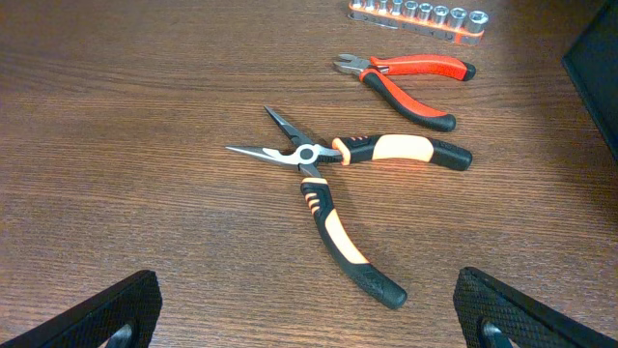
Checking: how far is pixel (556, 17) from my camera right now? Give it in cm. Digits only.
28
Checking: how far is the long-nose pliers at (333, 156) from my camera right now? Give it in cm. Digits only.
21
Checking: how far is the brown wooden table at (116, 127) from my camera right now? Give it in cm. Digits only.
26
